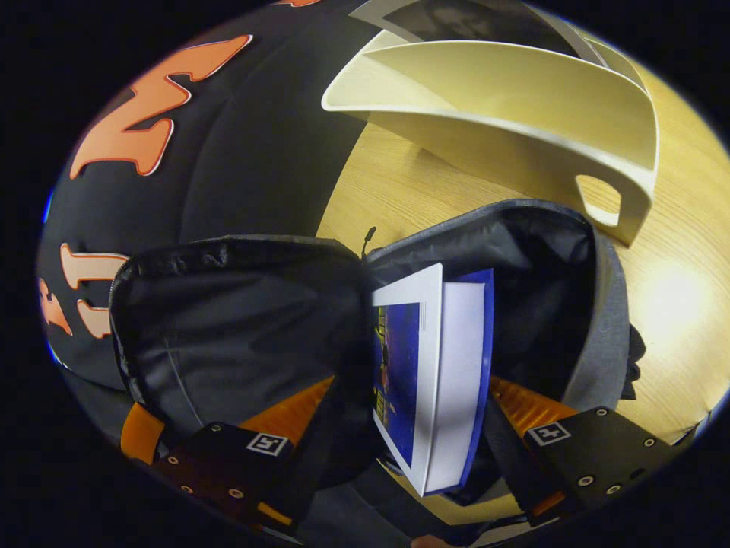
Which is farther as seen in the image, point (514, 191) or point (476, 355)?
point (514, 191)

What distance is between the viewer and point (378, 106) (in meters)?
0.12

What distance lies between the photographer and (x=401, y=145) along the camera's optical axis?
0.35 m

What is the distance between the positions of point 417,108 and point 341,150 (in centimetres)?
46.3

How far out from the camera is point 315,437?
78 mm

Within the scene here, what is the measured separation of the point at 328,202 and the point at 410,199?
32.0cm

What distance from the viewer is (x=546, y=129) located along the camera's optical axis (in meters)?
0.15

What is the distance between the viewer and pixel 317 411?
9.9 centimetres

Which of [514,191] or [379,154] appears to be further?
[379,154]

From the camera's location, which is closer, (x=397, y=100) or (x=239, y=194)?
(x=397, y=100)

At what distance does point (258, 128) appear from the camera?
1.128 feet

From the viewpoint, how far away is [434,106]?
19.2cm

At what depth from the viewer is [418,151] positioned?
31.6 cm

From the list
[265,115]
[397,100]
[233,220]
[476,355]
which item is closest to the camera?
[476,355]

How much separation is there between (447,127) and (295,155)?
1.433ft

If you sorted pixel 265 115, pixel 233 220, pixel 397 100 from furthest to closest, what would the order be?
pixel 233 220 > pixel 265 115 > pixel 397 100

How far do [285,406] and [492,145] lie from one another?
19.6 centimetres

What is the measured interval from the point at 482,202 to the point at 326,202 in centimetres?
44.5

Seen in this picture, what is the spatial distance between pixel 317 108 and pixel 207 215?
0.33 m

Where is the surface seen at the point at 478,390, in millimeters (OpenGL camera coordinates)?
(48, -58, -87)

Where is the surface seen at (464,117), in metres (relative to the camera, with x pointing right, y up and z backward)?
(0.043, 0.084, -0.084)

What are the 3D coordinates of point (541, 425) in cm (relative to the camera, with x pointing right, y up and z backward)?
(6.8, -7.0, -6.0)

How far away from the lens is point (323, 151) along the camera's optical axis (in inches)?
18.91
